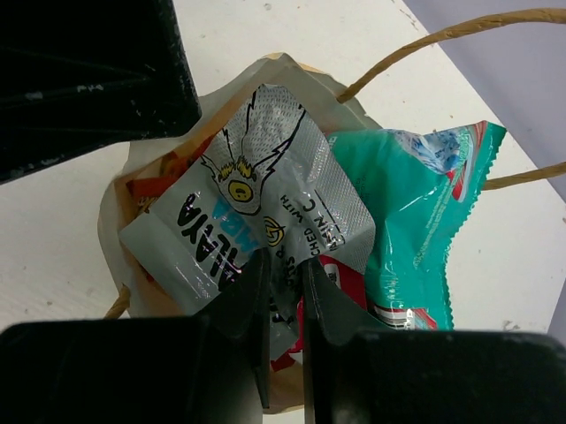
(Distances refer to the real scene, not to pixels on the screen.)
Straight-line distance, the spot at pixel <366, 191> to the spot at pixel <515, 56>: 0.462 m.
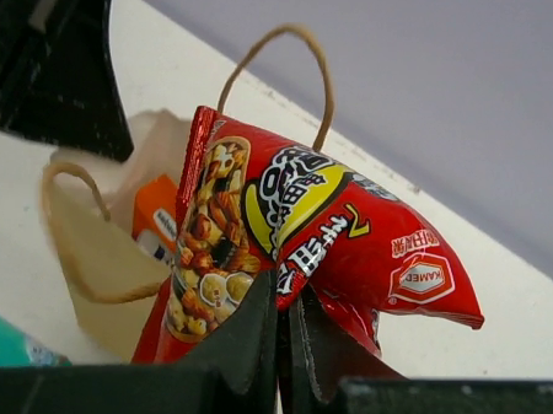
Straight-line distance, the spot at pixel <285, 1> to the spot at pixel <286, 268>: 0.548 m.
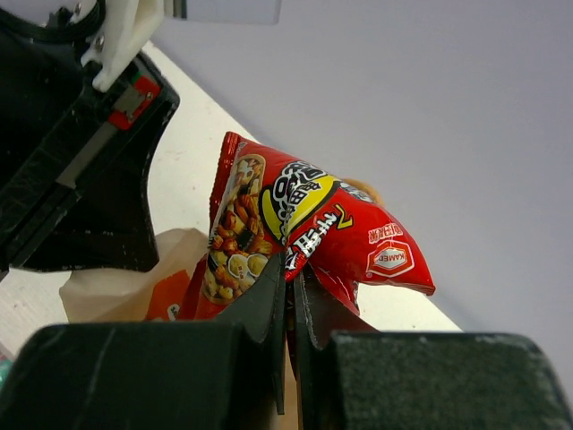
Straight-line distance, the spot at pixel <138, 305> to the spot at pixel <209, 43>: 0.501 m.
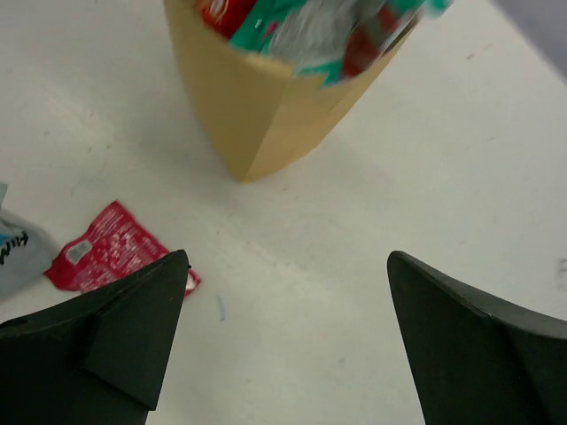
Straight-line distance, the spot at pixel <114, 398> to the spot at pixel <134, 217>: 0.245 m.
